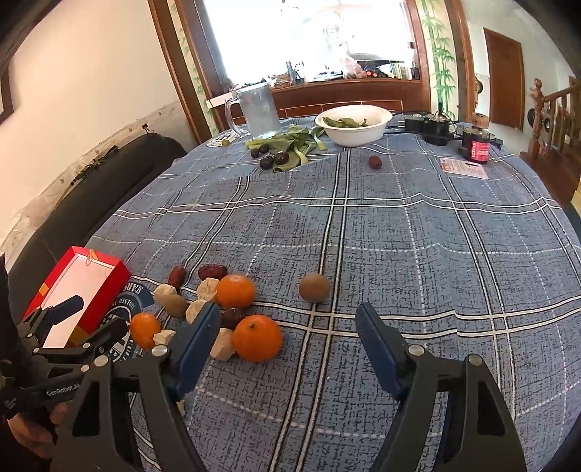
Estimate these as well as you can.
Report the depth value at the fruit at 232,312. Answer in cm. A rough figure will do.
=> About 16 cm
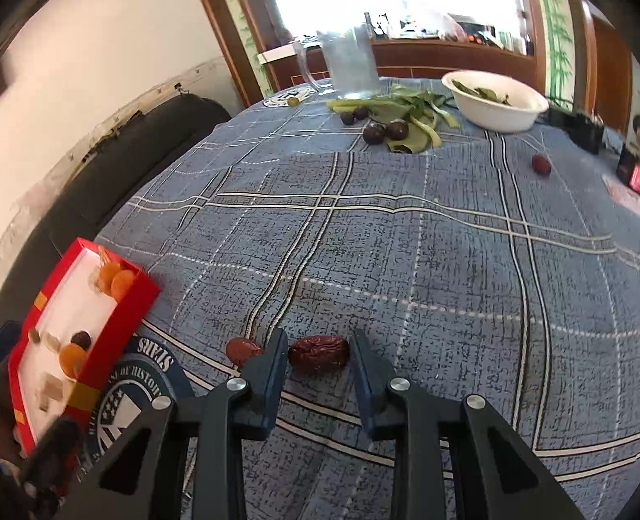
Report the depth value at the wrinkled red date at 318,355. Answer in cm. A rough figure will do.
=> About 11 cm
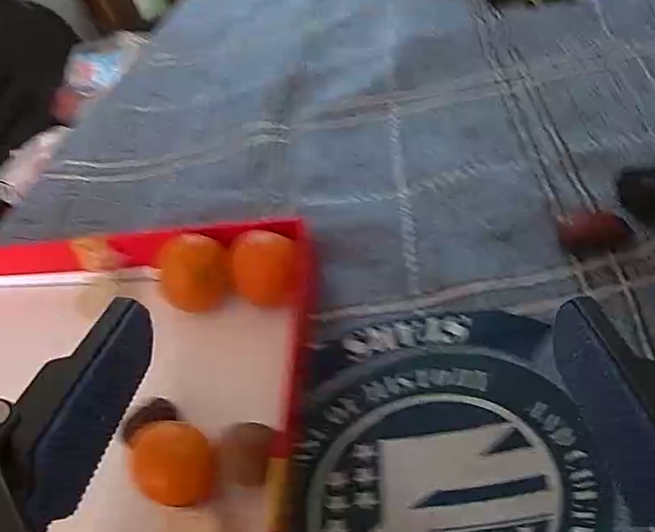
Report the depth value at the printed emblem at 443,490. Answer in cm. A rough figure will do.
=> About 17 cm
